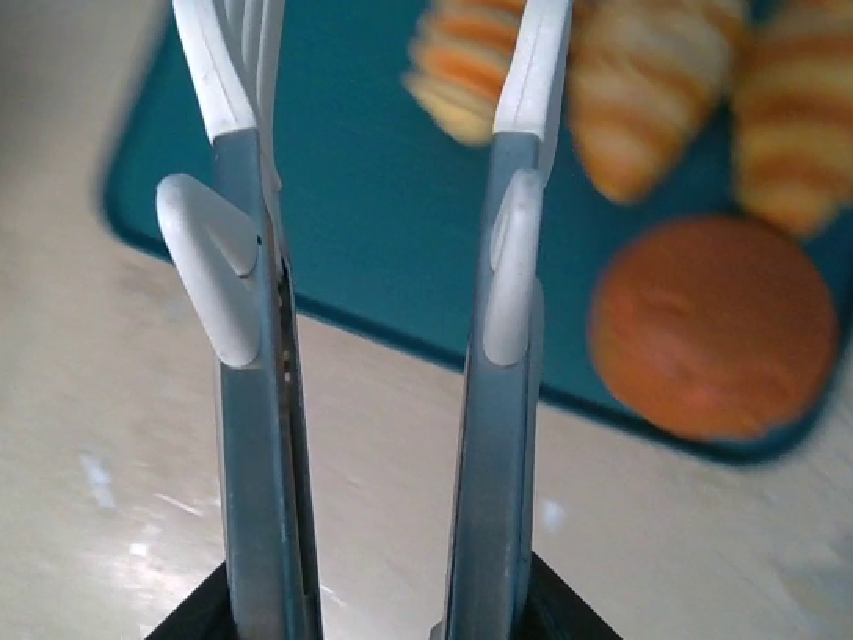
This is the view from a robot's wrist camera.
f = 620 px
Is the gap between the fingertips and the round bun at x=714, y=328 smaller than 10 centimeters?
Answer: No
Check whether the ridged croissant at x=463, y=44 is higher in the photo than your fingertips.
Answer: Yes.
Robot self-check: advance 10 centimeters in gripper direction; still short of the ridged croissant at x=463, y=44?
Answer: Yes
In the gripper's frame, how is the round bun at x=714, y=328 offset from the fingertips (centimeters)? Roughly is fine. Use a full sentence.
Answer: The TCP reaches the round bun at x=714, y=328 after a tool-frame translation of 13 centimeters right, 2 centimeters down and 15 centimeters forward.
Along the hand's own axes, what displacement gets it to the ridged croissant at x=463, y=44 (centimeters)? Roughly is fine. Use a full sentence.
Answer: In the tool frame, the offset from the fingertips to the ridged croissant at x=463, y=44 is 4 centimeters right, 8 centimeters up and 24 centimeters forward.
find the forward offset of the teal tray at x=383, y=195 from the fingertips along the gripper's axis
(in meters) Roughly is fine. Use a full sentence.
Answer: The remaining forward travel before the fingers are even with the teal tray at x=383, y=195 is 0.25 meters.
